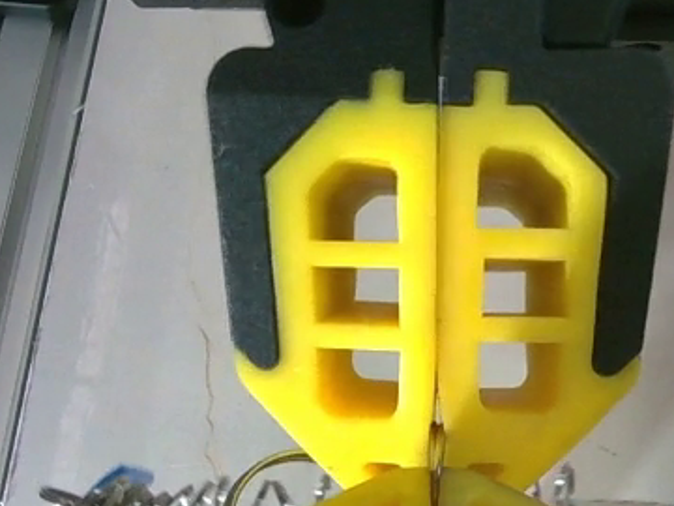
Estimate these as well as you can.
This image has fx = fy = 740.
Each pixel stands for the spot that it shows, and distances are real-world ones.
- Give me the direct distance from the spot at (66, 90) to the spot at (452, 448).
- Looks like 11.7 in.
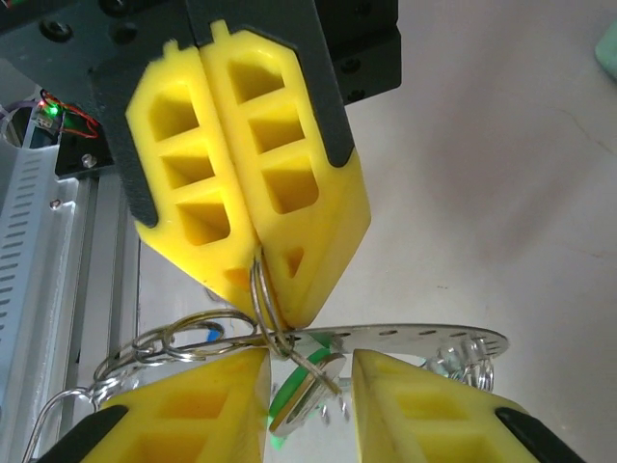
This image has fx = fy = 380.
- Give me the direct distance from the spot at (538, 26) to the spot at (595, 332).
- Looks like 14.2 in.
